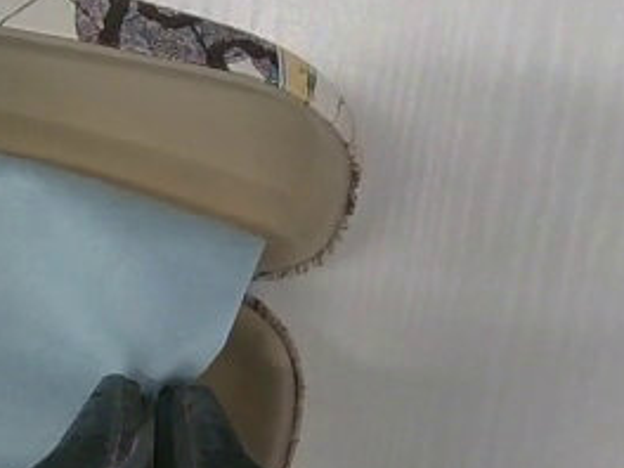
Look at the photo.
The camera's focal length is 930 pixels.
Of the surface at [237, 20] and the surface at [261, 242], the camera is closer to the surface at [261, 242].
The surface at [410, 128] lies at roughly 19 cm from the camera.
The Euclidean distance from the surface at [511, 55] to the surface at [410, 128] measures 2 cm.
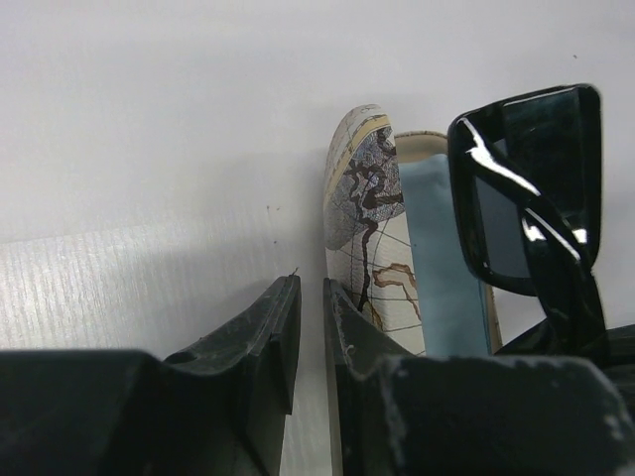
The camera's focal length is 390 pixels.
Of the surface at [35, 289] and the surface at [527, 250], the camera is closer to the surface at [527, 250].
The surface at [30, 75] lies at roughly 15 cm from the camera.
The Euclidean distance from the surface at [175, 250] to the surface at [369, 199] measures 9 cm.
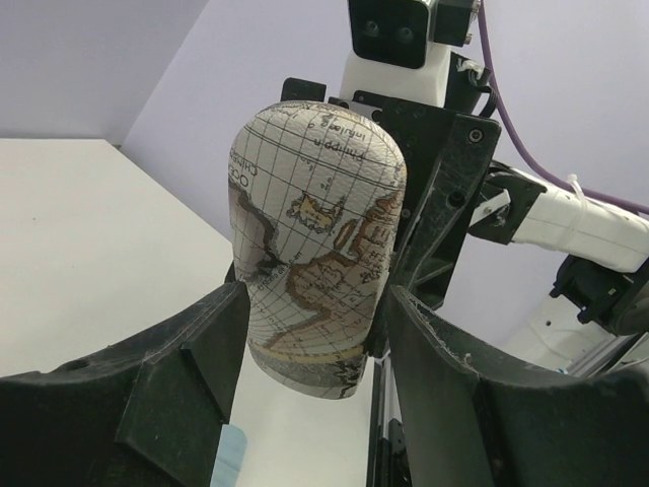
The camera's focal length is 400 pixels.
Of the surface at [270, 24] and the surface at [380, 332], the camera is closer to the surface at [380, 332].
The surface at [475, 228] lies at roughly 29 cm from the camera.
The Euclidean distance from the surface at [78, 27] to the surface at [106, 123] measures 23 cm.
